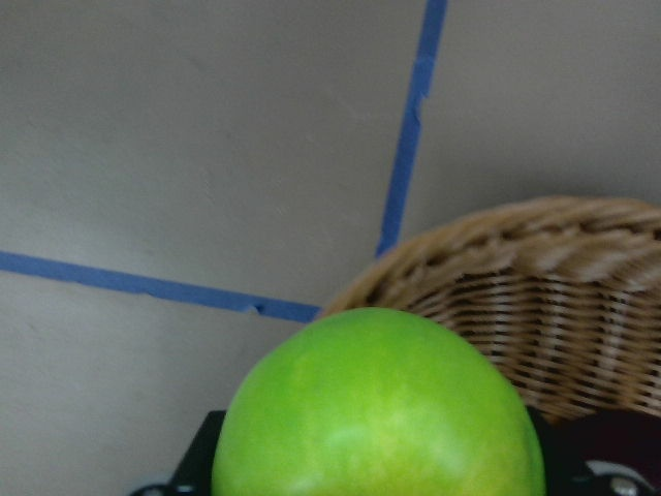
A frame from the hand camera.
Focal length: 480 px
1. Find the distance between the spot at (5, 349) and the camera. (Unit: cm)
24.9 centimeters
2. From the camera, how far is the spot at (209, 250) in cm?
24.3 centimeters
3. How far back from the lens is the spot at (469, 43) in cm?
23.1 centimeters
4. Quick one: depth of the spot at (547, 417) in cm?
24.3 centimeters
